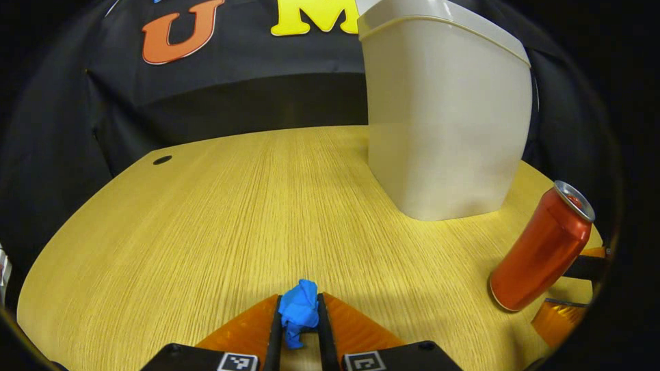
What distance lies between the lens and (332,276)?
159 millimetres

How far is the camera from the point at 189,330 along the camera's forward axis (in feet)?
0.325

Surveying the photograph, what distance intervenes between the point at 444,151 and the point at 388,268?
12.5 cm

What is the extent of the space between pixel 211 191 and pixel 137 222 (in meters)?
0.123

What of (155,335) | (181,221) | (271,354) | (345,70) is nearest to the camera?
(271,354)

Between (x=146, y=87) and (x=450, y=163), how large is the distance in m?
0.725

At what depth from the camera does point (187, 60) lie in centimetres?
41.4

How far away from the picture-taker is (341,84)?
0.519 m

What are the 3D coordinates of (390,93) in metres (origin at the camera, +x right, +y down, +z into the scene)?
(0.062, -0.105, 0.197)

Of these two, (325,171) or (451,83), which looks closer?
(451,83)

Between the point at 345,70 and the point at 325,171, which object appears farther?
the point at 345,70

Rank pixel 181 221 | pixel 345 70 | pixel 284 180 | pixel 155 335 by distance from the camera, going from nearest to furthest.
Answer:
1. pixel 155 335
2. pixel 181 221
3. pixel 284 180
4. pixel 345 70

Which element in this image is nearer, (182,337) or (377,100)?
(182,337)

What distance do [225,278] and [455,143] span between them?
0.237m

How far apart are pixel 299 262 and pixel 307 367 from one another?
98 millimetres

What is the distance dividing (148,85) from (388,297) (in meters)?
0.744

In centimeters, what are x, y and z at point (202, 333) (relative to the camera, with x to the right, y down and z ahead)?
(-8.7, 11.7, 10.0)

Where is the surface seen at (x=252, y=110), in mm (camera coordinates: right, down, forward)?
(-197, -231, 522)

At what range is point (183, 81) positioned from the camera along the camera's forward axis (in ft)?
1.435

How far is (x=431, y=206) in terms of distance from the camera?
21.0cm

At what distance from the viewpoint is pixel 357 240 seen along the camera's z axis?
0.198 meters

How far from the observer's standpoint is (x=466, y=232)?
20.5 centimetres

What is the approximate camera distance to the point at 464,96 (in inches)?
5.67
